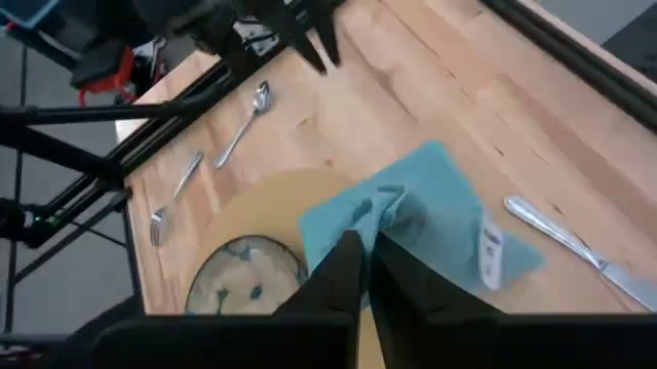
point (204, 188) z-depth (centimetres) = 59.4
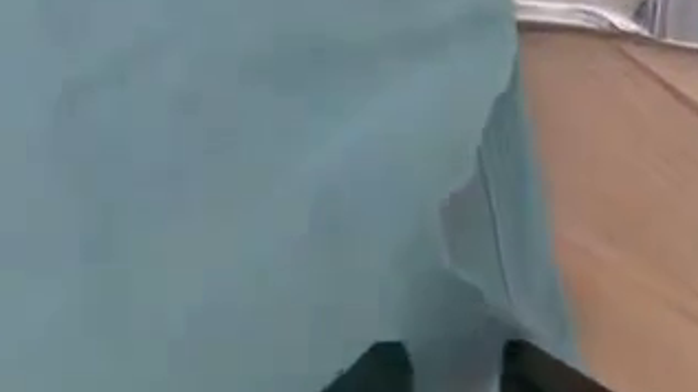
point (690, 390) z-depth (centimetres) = 18.4
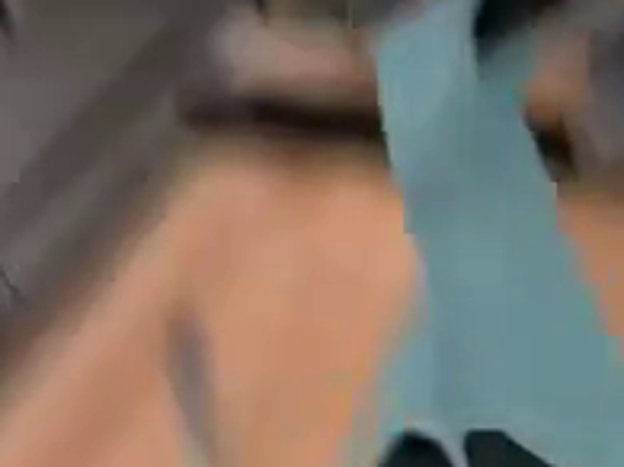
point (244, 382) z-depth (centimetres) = 62.5
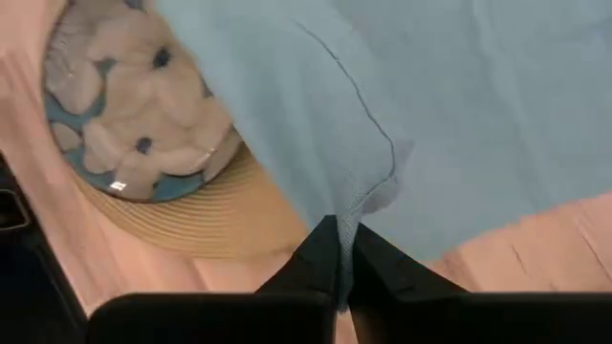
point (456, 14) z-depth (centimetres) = 25.1
